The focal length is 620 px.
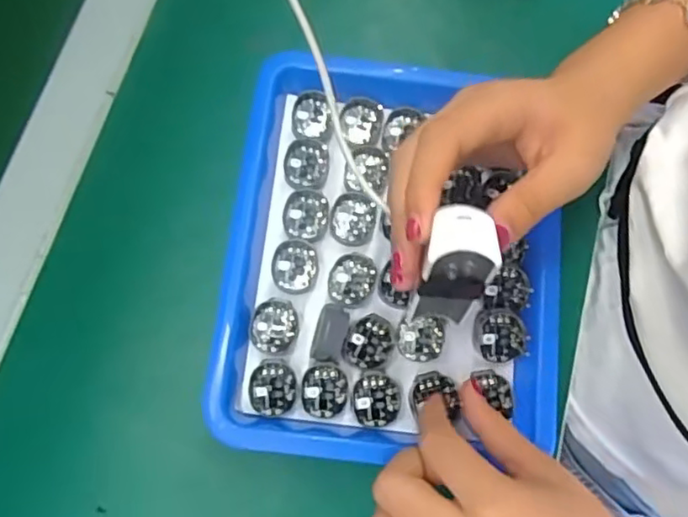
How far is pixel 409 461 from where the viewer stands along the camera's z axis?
28.1 cm

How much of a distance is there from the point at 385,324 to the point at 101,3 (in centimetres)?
26.5

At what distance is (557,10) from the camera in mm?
396

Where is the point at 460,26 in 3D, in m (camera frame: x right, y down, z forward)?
(0.075, -0.149, 0.400)

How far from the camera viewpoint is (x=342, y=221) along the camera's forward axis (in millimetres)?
347

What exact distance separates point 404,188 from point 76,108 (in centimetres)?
22.8

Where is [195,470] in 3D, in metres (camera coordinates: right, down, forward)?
(-0.077, 0.109, 0.322)

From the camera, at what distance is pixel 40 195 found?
353 mm

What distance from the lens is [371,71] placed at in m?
0.358

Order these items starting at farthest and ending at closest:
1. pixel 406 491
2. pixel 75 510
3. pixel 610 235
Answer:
pixel 610 235, pixel 75 510, pixel 406 491

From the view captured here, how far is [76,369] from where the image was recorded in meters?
0.331

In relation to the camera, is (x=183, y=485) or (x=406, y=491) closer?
(x=406, y=491)

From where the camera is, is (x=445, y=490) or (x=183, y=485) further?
(x=183, y=485)

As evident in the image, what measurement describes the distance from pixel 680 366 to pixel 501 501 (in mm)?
125

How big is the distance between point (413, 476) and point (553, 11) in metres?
0.299

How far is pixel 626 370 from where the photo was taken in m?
0.336

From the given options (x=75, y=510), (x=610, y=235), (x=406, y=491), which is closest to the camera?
(x=406, y=491)

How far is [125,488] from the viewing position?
1.039 feet

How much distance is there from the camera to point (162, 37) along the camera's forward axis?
0.376 meters

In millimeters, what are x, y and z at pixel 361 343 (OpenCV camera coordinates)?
(9, 45, 325)

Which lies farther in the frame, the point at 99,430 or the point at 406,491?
the point at 99,430

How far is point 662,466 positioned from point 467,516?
0.152m

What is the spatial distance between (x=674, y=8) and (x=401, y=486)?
25.8 cm
